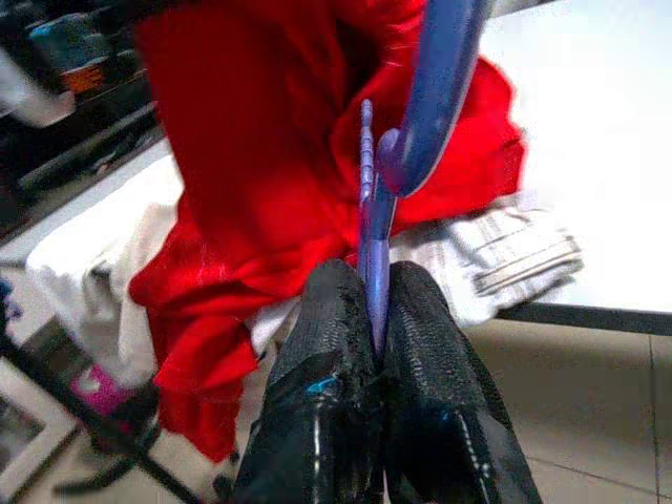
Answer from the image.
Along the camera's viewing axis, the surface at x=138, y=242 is 417 mm out.
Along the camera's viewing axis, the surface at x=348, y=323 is 69 mm out.
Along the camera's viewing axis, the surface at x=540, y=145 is 329 mm out.
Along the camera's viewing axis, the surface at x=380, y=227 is 84 mm out.
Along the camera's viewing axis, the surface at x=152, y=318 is 304 mm out.
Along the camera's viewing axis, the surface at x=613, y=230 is 234 mm out.
